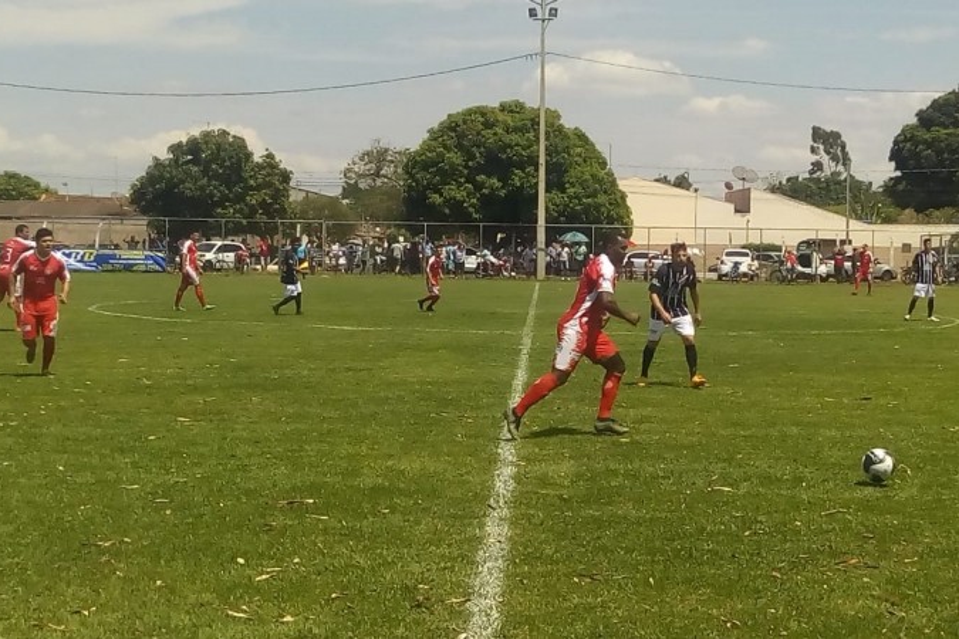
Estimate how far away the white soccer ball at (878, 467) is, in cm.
902.3
